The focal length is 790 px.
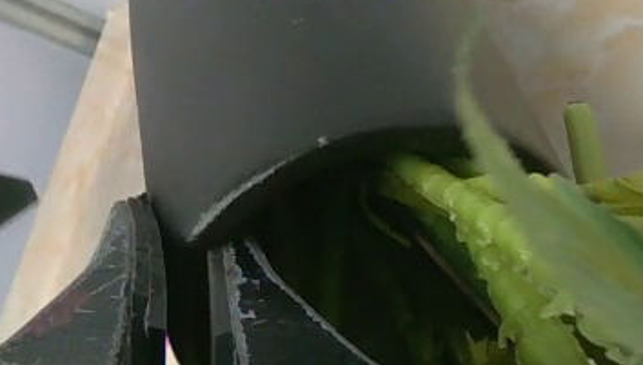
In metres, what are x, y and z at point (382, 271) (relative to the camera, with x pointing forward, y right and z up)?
(0.153, 0.011, -0.016)

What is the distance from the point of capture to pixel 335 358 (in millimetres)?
82

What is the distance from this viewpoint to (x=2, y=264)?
0.644 meters

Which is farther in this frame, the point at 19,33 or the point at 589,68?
the point at 19,33

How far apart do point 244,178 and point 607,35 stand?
0.400ft

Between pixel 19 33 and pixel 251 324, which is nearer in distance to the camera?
pixel 251 324

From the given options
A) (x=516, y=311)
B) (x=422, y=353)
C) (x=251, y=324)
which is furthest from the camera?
(x=422, y=353)

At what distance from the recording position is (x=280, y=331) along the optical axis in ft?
0.286

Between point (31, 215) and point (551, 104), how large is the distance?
1.767 ft

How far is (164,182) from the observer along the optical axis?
135mm

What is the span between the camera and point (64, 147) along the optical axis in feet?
2.010

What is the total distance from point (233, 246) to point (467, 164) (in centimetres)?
4.1

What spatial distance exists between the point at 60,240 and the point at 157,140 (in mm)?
417

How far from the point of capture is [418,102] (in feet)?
0.415

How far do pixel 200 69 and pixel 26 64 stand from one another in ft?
1.875

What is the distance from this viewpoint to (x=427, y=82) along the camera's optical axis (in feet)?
0.426

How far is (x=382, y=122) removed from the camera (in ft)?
0.404

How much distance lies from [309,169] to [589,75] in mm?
109

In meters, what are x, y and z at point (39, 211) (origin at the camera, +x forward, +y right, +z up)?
(0.607, -0.225, -0.024)

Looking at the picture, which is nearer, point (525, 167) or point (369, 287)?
point (525, 167)

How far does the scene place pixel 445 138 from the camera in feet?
0.415

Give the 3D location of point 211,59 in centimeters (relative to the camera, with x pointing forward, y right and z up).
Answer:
(14.2, -2.0, 2.3)

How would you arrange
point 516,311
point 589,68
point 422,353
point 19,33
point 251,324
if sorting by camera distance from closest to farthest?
1. point 251,324
2. point 516,311
3. point 422,353
4. point 589,68
5. point 19,33
